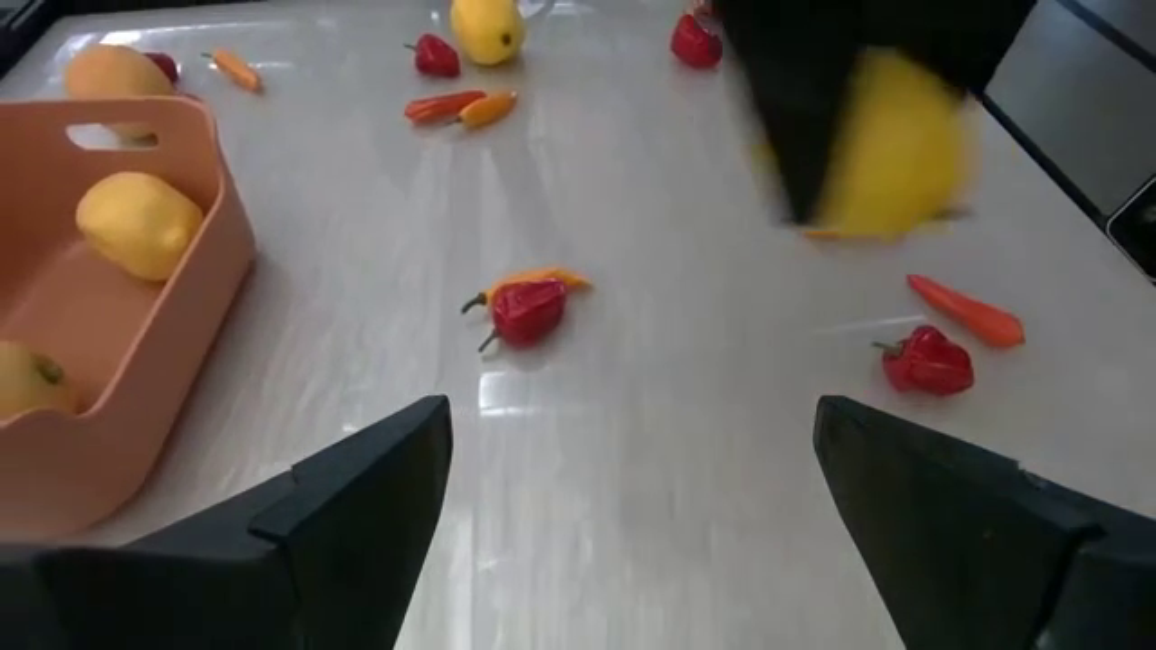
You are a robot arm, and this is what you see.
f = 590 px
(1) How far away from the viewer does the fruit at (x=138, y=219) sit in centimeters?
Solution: 28.2 centimetres
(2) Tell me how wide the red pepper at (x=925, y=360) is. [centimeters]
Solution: 3.1 centimetres
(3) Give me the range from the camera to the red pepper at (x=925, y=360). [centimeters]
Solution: 23.9 centimetres
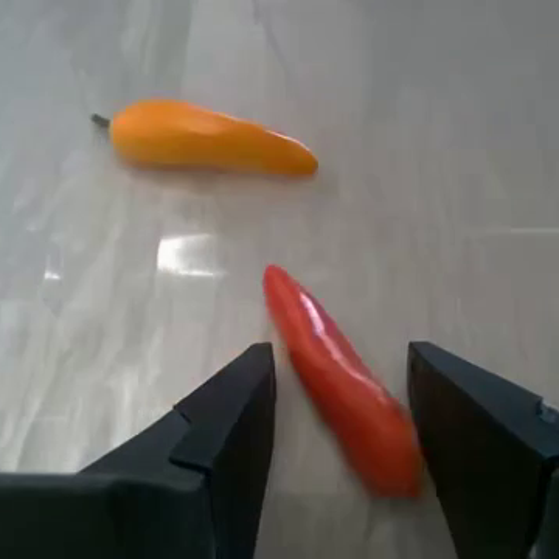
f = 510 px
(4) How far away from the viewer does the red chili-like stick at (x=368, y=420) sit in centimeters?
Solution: 9.5 centimetres
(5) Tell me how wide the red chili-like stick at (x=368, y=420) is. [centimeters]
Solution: 1.2 centimetres
